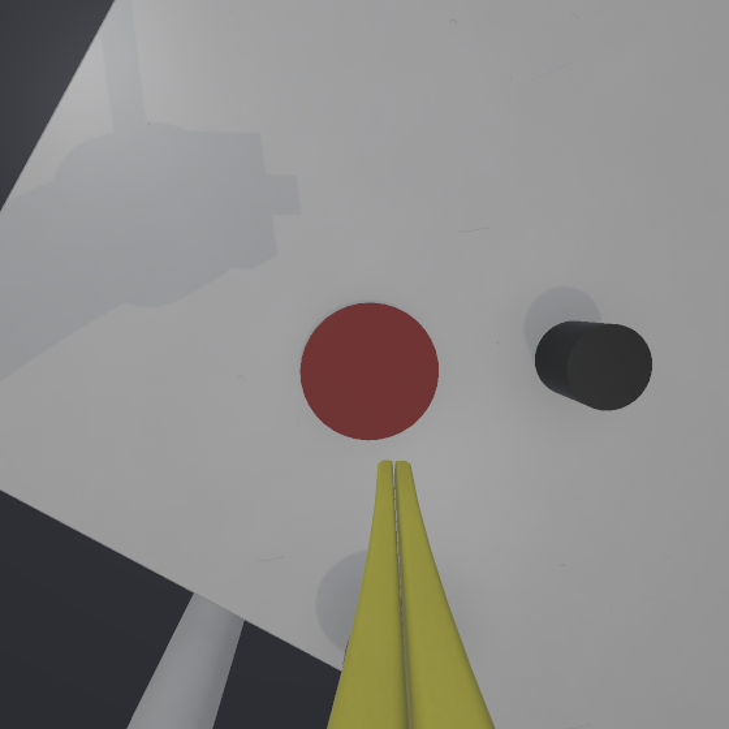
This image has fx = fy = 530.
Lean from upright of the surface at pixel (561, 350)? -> about 0°
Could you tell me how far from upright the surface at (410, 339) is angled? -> about 90°
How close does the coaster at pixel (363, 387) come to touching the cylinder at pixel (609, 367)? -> about 6.4 centimetres
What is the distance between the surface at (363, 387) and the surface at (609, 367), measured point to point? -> about 14.5 centimetres
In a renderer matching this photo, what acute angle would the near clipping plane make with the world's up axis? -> about 83°
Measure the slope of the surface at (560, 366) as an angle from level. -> about 90°
